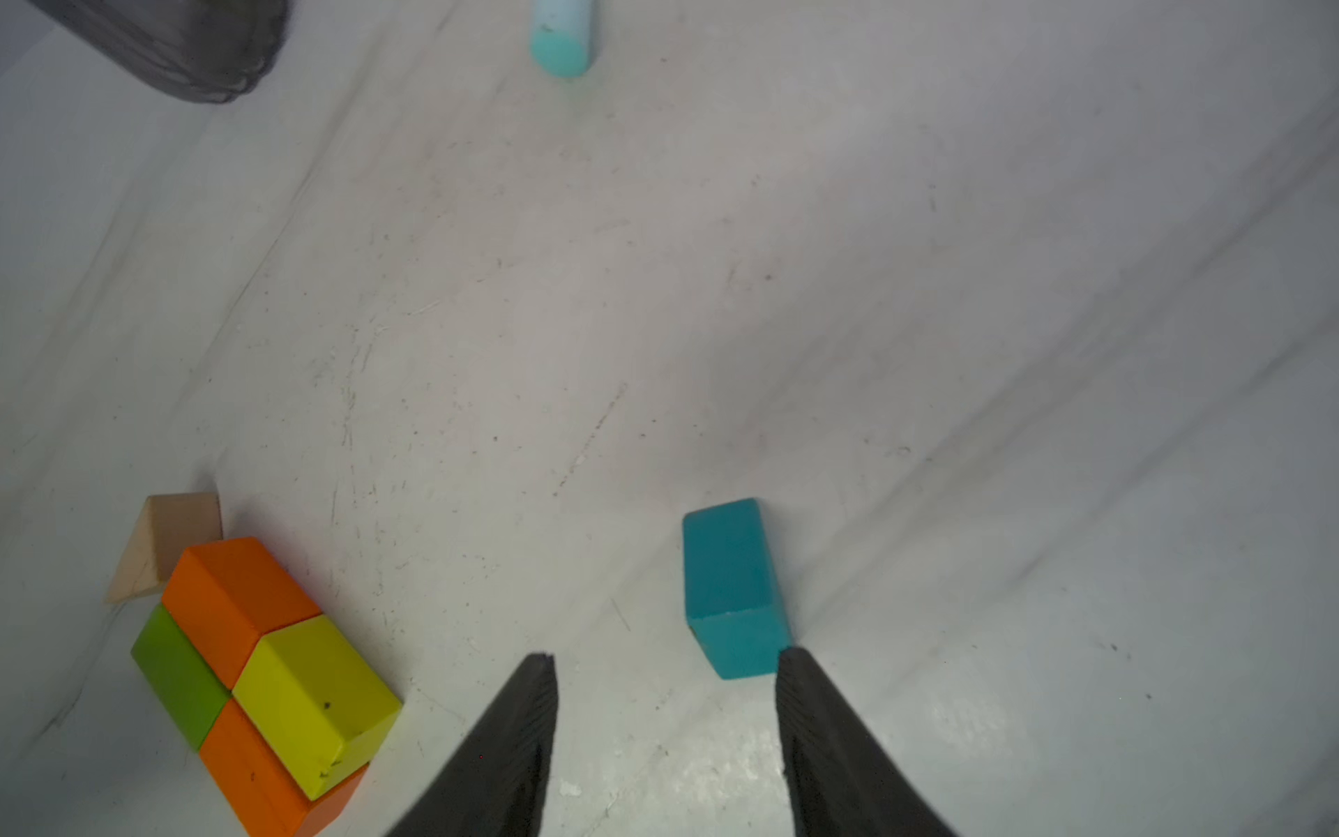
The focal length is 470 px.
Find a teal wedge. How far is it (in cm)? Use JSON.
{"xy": [730, 580], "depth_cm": 15.8}
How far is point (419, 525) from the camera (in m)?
0.219
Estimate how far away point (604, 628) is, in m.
0.191
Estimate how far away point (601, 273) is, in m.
0.204
